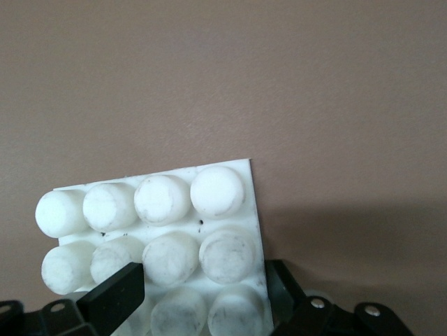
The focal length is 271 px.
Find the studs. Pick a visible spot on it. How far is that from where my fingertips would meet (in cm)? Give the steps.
Where the fingertips would meet: pixel (207, 267), depth: about 16.4 cm
Studs: pixel (162, 199), depth: about 13.9 cm
Forward = object depth - fingertip depth = 13.9 - 16.4 = -2.5 cm
Right of the fingertips: about -2.2 cm
Down from the fingertips: about -4.4 cm
Straight-line distance = sqrt(forward^2 + right^2 + down^2) = sqrt((-2.5)^2 + (-2.2)^2 + (-4.4)^2) = 5.5 cm
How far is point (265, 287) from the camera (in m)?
0.15
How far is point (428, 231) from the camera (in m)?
0.13
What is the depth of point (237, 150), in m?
0.16
